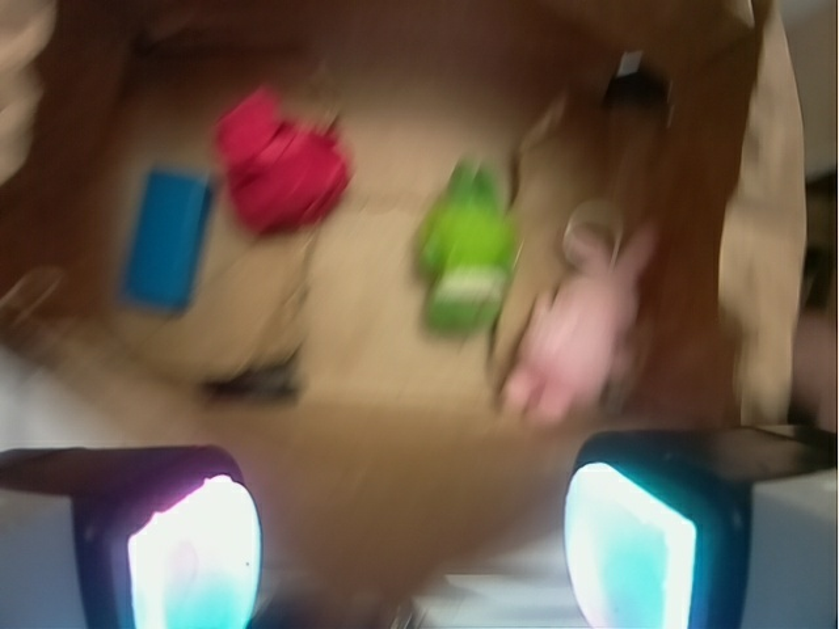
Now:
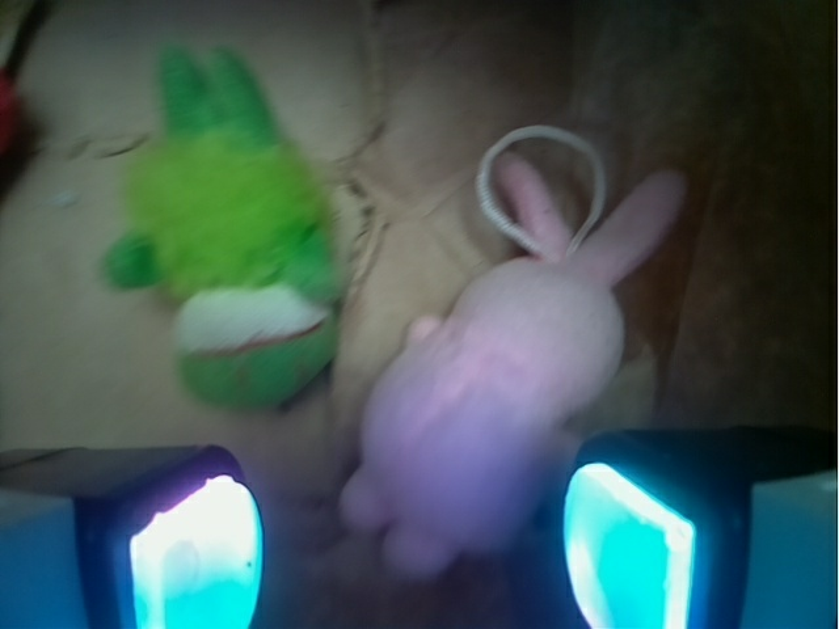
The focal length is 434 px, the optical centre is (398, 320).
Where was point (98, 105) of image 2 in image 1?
[385, 199]
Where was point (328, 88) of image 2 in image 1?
[501, 197]
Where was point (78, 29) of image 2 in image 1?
[370, 155]
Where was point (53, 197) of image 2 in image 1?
[361, 245]
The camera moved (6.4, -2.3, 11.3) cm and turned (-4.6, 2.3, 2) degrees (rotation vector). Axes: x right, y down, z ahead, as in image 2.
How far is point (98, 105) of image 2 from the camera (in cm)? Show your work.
In image 1: (385, 199)
Lens distortion: too large to triangulate
Depth by eye ≈ 11.2 cm
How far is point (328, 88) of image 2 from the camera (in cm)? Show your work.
In image 1: (501, 197)
Lens distortion: small
Without the rotation = (501, 197) rotated by (4.6, -2.3, -2) degrees = (480, 156)
Parallax in x = 480 - 328 = 152 px
Pixels from centre = 480 - 398 = 82 px
Depth = (focal length × move right - pixels from centre × move ahead) / parallax = (434 × 6.4 - 82 × 11.3) / 152 = (2777.6 - 926.6) / 152 = 1851 / 152 = 12.2 cm
